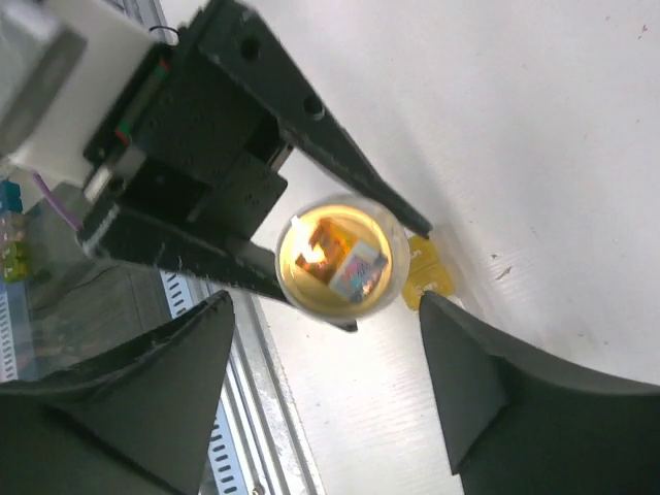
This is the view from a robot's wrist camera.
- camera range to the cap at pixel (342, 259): 12.6 cm
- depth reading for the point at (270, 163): 20.4 cm
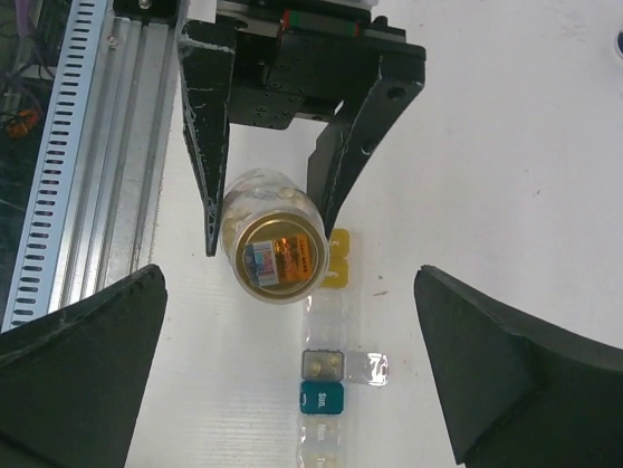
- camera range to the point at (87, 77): 45.1 cm
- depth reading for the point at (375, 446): 42.0 cm
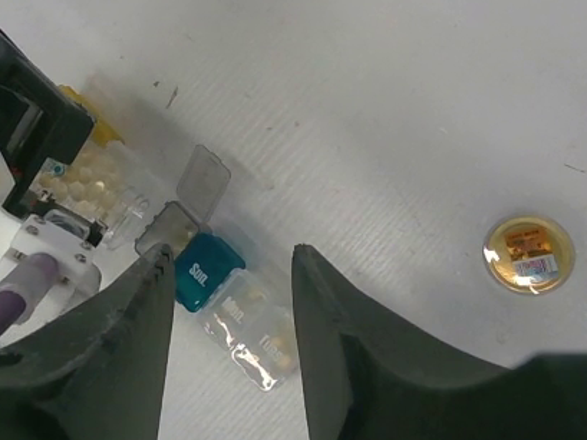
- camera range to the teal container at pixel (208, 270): 30.7 cm
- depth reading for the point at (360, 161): 31.4 cm
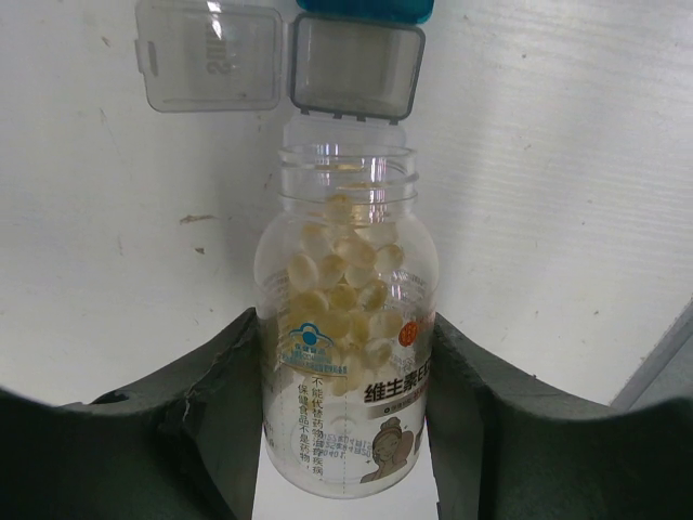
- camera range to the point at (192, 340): 22.5 cm
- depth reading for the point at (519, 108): 15.3 cm
